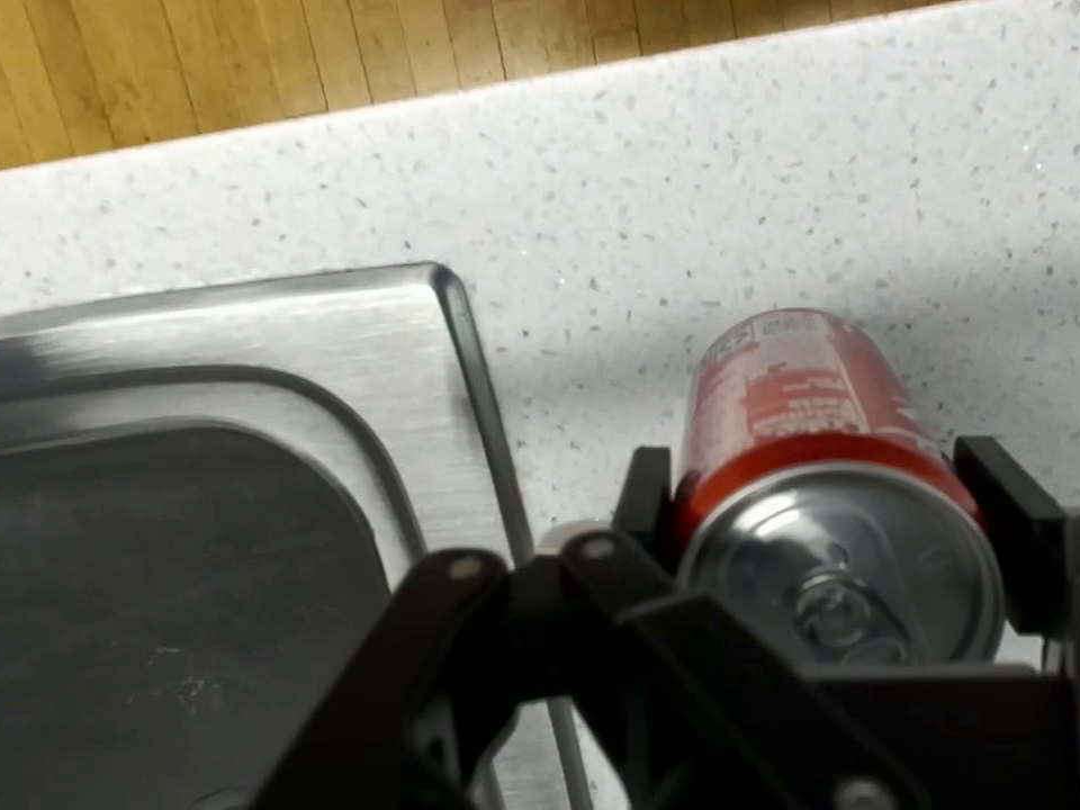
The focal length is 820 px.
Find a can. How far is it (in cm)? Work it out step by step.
Location: (829, 538)
Edges: (677, 487), (962, 487)
Span in the image = 962 − 677 = 285 px
True span ≈ 4.6 cm
Distance = focal length × true span ÷ span in the image = 820 × 4.6 ÷ 285 = 13.2 cm
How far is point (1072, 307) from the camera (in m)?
0.228
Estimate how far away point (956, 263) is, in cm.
22.6
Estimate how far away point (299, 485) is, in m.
0.252
